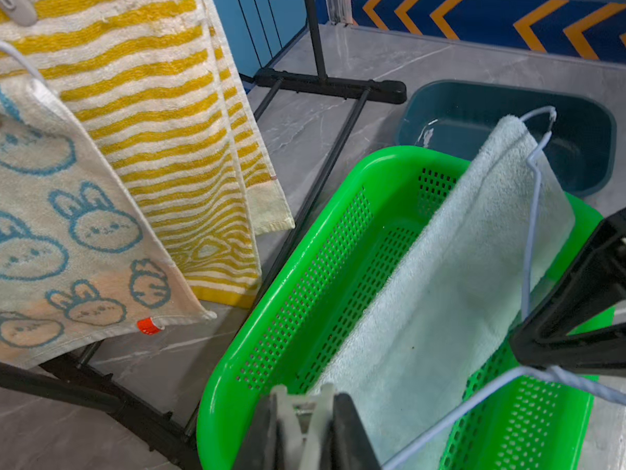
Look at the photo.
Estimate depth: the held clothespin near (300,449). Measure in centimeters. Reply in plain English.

From where the picture was taken, the held clothespin near (300,449) is about 7.5 cm away.

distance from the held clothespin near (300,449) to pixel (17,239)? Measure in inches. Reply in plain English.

Going straight from the held clothespin near (300,449) to pixel (17,239) covers 10.2 in.

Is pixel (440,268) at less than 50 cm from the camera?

Yes.

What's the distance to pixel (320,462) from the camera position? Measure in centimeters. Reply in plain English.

From the lens, pixel (320,462) is about 7.5 cm away.

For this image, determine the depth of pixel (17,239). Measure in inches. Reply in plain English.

The z-distance from the camera to pixel (17,239) is 9.3 in.

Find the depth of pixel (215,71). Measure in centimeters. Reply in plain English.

The z-distance from the camera to pixel (215,71) is 24.6 cm.

